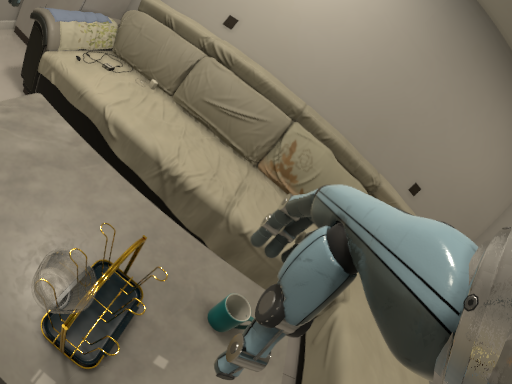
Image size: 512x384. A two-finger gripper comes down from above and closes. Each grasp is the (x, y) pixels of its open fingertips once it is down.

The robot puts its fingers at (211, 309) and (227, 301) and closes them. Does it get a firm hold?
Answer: Yes

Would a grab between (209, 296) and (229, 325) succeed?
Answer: No

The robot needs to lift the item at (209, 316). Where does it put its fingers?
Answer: [[216, 300], [233, 329]]

